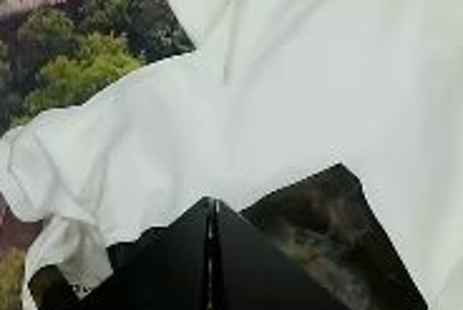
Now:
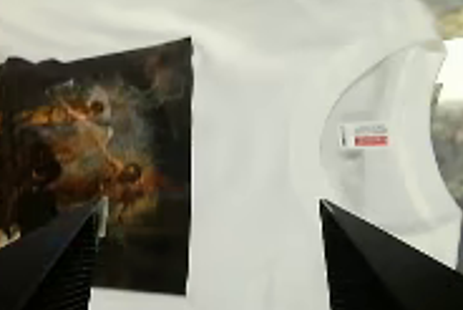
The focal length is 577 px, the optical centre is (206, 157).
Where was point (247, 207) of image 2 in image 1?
[201, 33]
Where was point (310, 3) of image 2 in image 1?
out of view
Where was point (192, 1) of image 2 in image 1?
out of view
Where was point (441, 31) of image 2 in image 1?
out of view
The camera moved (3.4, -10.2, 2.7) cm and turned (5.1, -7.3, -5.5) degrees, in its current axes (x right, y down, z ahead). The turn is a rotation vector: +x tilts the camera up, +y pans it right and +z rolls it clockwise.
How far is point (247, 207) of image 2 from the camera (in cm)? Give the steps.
Same point in image 1: (201, 33)
Lens distortion: small
With the camera's turn undone = (201, 33) rotated by (-5.1, 7.3, 5.5) degrees = (284, 89)
Parallax in y = 89 - 207 = -118 px
Pixels from centre = 89 - 157 = -68 px
Depth = (focal length * move down - pixels from centre * move ahead) / parallax = (577 * (-10.2) - (-68) * 2.7) / (-118) = (-5885.4 - (-183.6)) / (-118) = -5701.8 / (-118) = 48.3 cm
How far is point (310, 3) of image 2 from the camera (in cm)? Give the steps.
Same point in image 1: out of view, so can't triangulate
Depth by eye: about 49.5 cm
